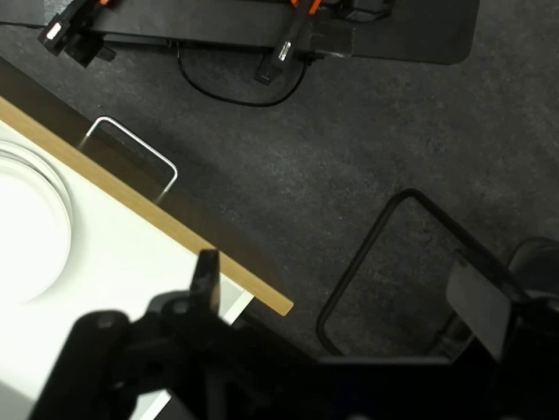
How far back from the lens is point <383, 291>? From the lens, point <383, 291> is about 133.8 cm away.
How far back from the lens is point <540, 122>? From the lens, point <540, 122> is about 128.8 cm away.
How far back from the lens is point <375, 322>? From the lens, point <375, 322> is about 135.9 cm away.
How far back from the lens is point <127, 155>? From the lens, point <127, 155> is about 48.2 cm away.
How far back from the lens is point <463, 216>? From the lens, point <463, 216> is about 131.8 cm away.
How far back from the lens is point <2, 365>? From the lens, point <2, 365> is about 54.1 cm away.
